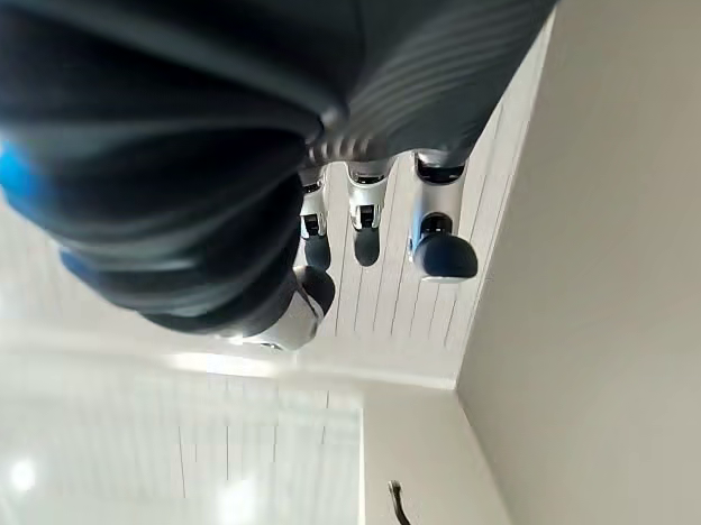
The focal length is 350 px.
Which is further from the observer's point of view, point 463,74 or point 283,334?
point 283,334

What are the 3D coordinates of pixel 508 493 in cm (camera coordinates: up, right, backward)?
(-53.9, 36.8, -82.0)

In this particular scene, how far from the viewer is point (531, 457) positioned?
2.482ft

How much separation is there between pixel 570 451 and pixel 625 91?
630mm

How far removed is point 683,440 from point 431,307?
660 mm

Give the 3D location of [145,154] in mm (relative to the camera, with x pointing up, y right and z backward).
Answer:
(16, -31, -54)

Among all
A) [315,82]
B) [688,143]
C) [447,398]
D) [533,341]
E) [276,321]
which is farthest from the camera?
[447,398]

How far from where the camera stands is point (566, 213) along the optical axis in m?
0.73

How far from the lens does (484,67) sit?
0.08 meters

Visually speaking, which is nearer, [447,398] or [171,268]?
[171,268]

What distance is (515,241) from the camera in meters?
0.92

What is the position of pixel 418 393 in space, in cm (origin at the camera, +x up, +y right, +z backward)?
(-42.4, 21.9, -113.8)

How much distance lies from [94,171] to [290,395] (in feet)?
3.88

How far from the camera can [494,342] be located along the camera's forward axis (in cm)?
96.8

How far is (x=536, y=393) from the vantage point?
2.516ft

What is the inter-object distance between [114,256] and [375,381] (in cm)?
115.2

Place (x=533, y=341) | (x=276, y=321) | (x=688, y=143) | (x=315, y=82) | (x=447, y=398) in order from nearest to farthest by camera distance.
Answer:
(x=315, y=82)
(x=276, y=321)
(x=688, y=143)
(x=533, y=341)
(x=447, y=398)

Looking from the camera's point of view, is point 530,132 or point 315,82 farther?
point 530,132

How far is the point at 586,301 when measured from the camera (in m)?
0.66

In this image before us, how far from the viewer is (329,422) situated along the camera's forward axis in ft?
3.74

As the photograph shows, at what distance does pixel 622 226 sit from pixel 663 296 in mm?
137

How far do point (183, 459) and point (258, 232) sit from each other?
1.37m

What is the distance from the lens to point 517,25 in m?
0.08
